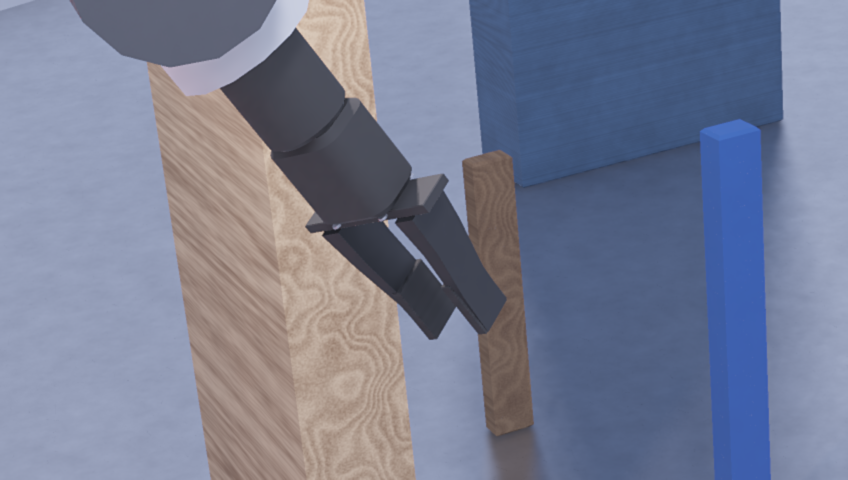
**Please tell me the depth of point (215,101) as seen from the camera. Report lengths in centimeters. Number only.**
195

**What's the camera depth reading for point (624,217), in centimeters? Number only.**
351

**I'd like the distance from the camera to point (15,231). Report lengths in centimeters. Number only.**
372

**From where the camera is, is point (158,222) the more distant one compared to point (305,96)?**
Yes

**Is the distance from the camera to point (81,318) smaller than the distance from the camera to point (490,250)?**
No

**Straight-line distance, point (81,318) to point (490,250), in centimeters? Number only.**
91

